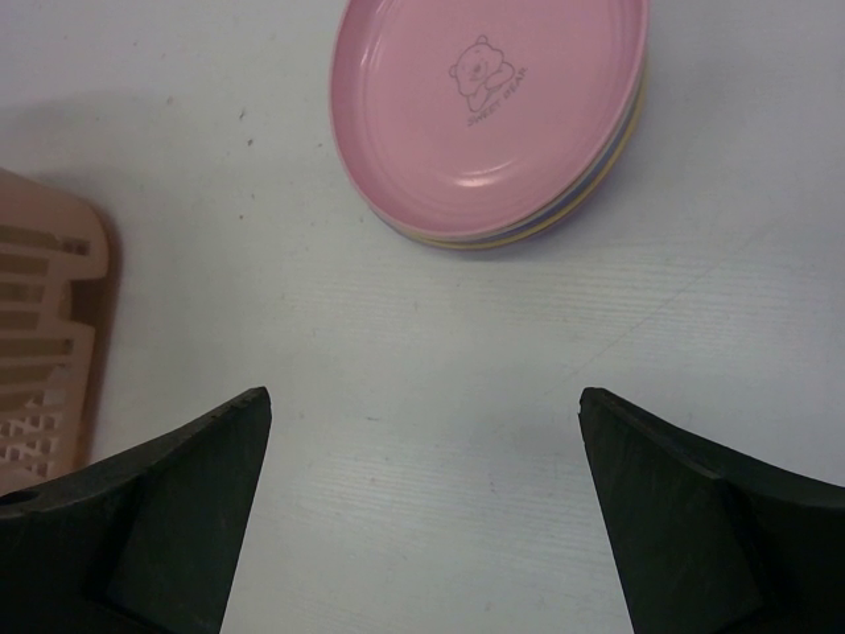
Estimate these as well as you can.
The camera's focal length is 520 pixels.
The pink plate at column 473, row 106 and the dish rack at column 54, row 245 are 37.1 centimeters apart.
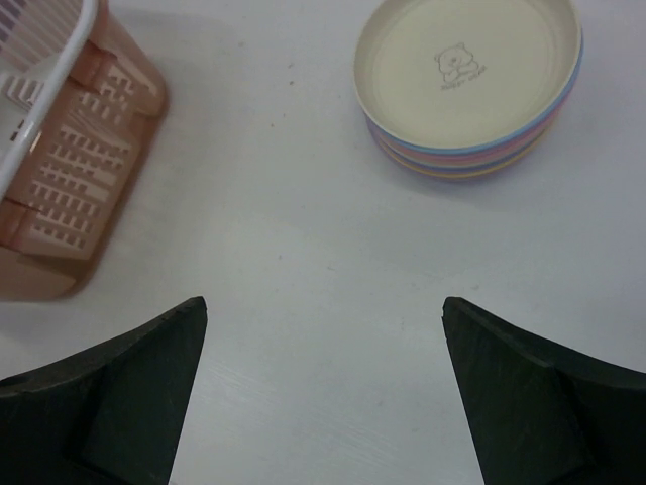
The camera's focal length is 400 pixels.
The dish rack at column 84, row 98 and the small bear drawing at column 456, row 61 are 38.3 centimeters apart.
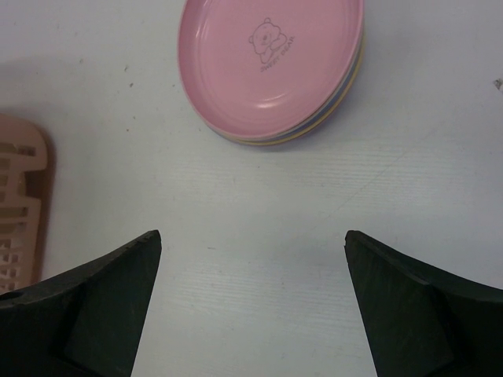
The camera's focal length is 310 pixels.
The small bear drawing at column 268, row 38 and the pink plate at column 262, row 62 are 2.3 centimeters apart.
